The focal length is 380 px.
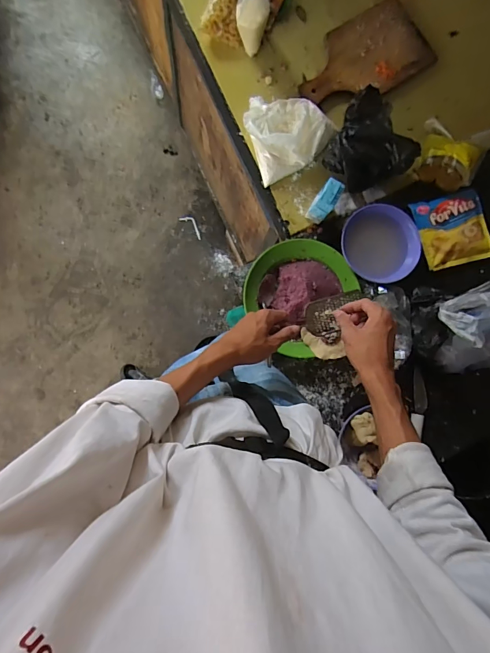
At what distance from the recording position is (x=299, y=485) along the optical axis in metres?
0.347

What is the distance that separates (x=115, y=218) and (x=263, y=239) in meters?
0.754

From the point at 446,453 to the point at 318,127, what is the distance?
0.677 metres

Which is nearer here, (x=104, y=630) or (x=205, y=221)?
(x=104, y=630)

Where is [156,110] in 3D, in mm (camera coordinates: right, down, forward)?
(-345, -843, 1462)

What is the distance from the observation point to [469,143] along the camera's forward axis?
710 mm

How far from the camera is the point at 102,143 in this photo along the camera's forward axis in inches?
57.03

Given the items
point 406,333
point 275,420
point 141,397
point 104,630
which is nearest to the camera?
point 104,630

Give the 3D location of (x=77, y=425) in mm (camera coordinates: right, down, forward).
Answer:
(-158, 94, 355)

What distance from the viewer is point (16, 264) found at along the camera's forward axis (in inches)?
54.60

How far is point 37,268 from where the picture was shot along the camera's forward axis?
54.73 inches

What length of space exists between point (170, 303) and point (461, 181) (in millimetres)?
1019

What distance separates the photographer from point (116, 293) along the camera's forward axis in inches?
55.43

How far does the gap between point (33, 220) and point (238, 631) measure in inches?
60.30

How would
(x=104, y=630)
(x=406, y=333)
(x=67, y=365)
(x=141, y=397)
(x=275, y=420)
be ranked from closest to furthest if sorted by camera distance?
(x=104, y=630) → (x=141, y=397) → (x=275, y=420) → (x=406, y=333) → (x=67, y=365)

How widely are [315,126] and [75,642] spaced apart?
0.789 meters

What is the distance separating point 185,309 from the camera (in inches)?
56.44

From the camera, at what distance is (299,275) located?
2.259 ft

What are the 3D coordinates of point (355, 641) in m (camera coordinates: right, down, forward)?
(0.063, 0.179, 0.213)

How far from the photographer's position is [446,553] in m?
0.364

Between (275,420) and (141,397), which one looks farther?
(275,420)

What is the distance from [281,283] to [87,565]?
1.810 ft

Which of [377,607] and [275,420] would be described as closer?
[377,607]
